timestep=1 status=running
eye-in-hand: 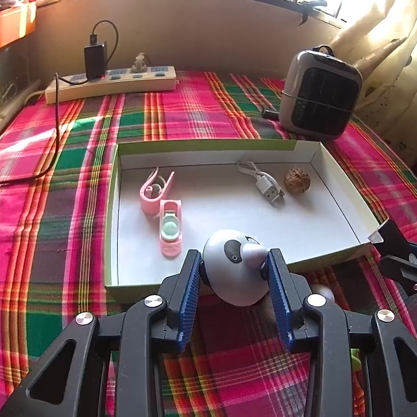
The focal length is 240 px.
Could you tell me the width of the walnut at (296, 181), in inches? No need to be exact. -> 1 inch
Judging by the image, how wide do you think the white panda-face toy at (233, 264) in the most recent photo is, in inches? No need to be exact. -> 1 inch
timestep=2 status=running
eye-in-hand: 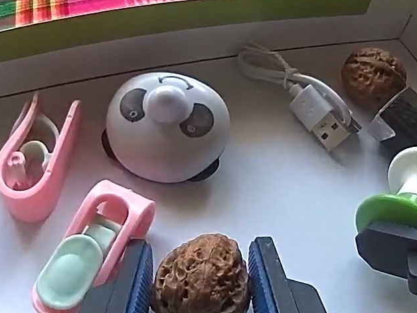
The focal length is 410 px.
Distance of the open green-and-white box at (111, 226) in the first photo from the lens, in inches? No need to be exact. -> 6 inches
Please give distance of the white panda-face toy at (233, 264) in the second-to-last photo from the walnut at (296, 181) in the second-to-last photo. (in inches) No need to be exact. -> 6 inches
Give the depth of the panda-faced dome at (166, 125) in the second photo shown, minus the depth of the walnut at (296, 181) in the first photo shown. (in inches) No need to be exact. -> -4 inches
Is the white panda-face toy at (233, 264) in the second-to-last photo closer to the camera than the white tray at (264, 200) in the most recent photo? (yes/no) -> yes
